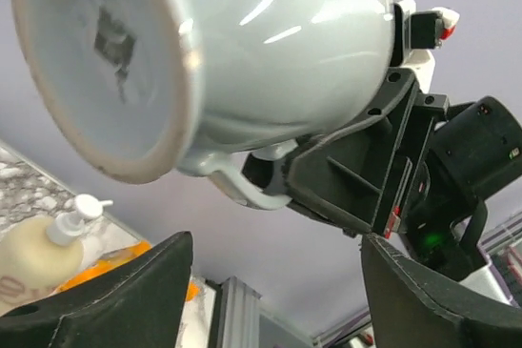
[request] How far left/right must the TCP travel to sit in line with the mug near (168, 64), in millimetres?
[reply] left 20 millimetres
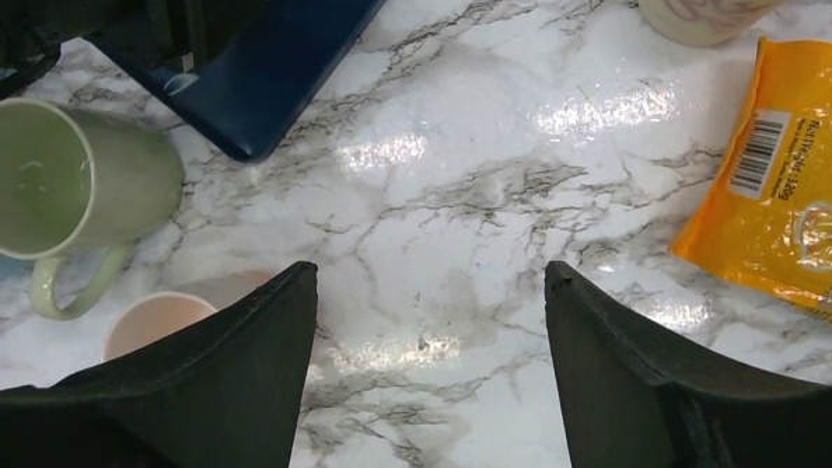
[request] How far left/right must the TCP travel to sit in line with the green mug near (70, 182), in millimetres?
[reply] left 247 millimetres
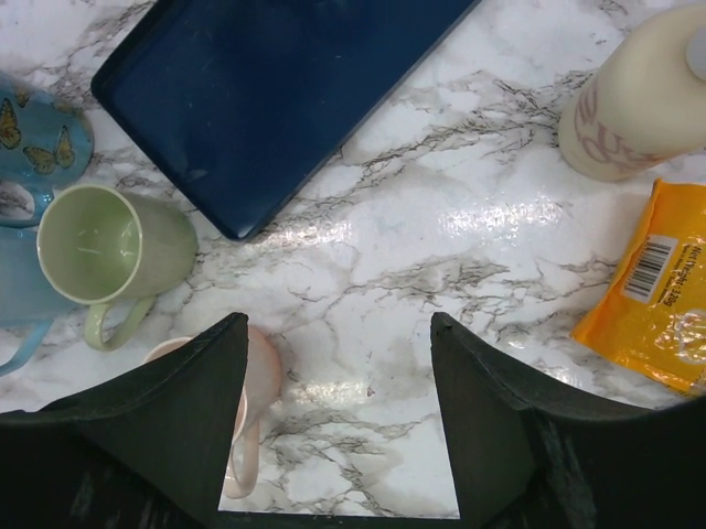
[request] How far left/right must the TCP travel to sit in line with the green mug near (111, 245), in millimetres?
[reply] left 207 millimetres
